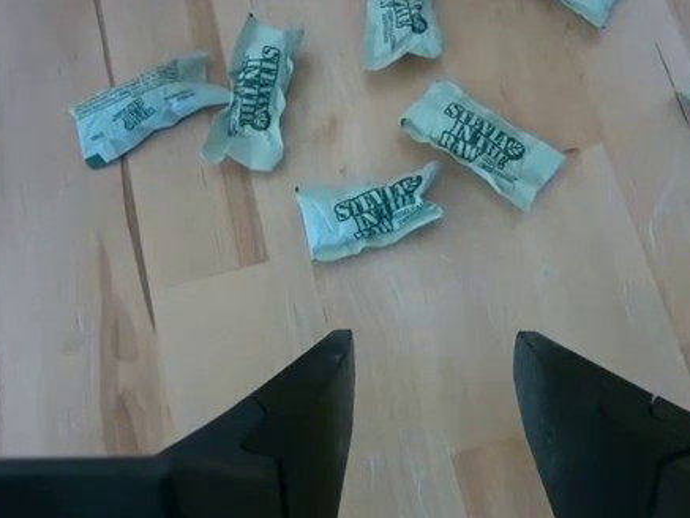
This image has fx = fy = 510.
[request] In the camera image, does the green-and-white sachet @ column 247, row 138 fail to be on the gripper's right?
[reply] yes
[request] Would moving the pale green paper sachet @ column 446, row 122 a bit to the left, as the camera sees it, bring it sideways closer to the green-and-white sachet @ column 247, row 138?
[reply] yes
